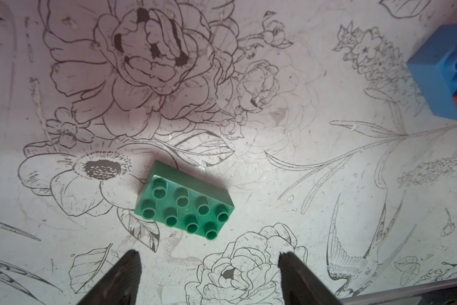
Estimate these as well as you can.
1. With the camera looking straight north, which compass direction, west or east, leads from the blue brick located at (445, 62) toward the green brick located at (178, 200)?
west
2. In standard pixel coordinates, does the green brick located at (178, 200) have a larger x-coordinate than the blue brick located at (445, 62)?
no
